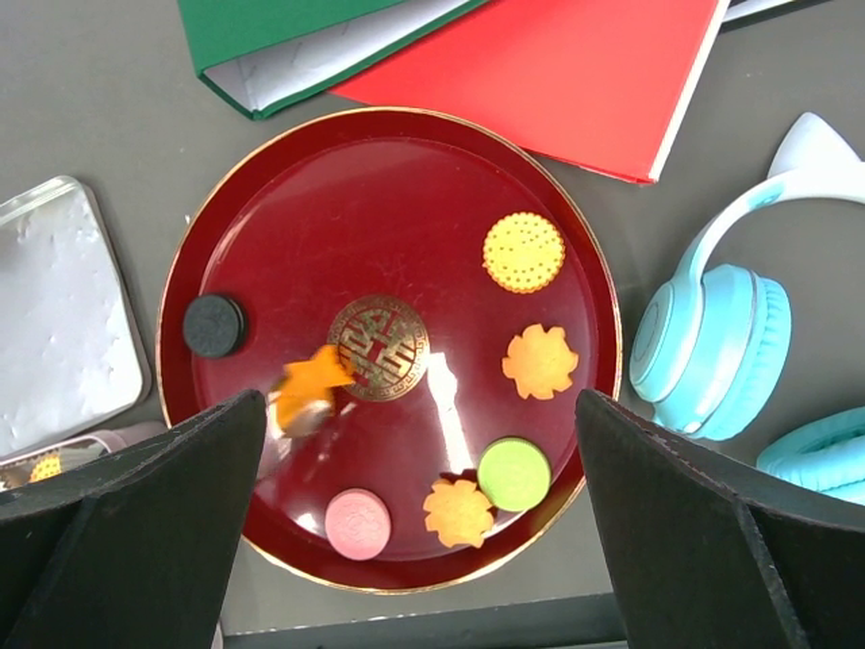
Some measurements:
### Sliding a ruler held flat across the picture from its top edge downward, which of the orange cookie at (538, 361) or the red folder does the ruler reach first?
The red folder.

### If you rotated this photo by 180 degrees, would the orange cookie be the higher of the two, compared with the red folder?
Yes.

